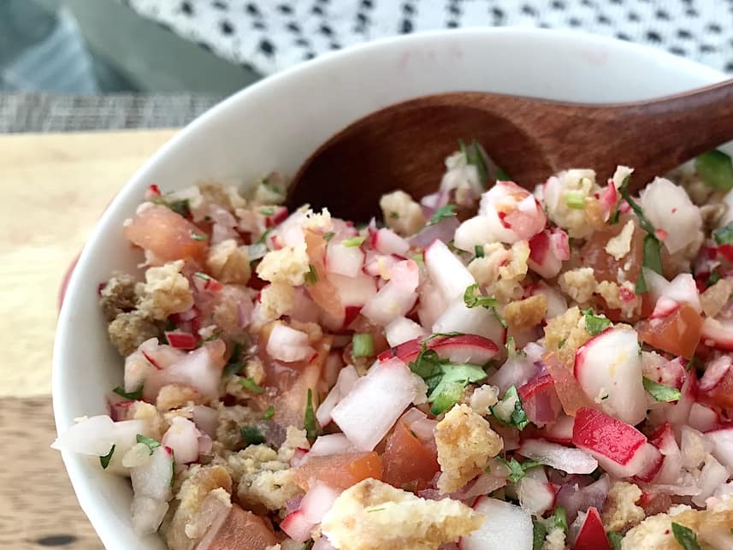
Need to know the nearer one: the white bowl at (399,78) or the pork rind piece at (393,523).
The pork rind piece.
